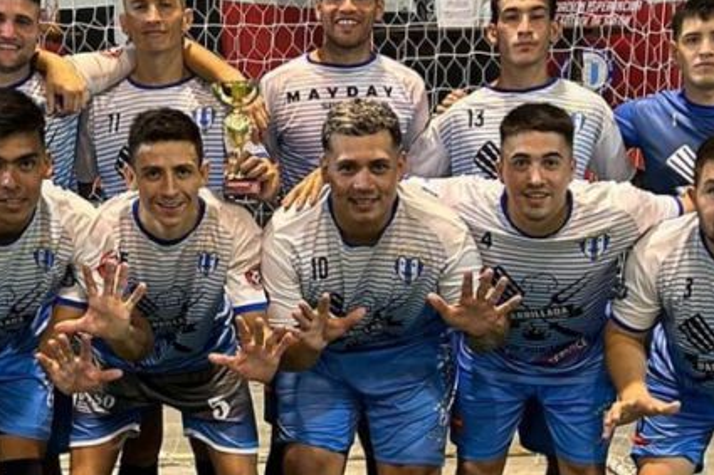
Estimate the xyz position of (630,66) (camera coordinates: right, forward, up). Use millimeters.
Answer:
(1406, 6408, 879)

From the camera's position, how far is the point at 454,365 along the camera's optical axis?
10.5ft

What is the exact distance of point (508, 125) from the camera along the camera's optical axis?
2965 millimetres

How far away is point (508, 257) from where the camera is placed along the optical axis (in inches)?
119

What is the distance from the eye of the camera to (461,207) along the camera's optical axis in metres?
3.09

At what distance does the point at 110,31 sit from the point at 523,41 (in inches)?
163

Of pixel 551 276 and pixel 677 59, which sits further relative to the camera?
pixel 677 59

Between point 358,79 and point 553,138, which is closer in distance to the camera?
point 553,138

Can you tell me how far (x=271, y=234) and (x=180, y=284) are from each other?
0.83ft

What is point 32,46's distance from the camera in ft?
10.3

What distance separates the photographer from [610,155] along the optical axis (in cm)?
346

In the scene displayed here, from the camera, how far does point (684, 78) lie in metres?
3.53

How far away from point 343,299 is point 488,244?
40 cm

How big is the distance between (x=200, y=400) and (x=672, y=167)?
5.00ft

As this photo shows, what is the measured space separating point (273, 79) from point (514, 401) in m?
1.15

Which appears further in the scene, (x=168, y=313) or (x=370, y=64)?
(x=370, y=64)

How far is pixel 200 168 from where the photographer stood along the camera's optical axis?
281 cm

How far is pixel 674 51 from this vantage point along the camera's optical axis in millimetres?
3627

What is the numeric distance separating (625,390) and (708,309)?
280 mm

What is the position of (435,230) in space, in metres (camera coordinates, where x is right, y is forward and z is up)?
(0.19, 2.91, 0.01)

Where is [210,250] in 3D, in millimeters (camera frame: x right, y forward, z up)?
(-353, 2885, -32)
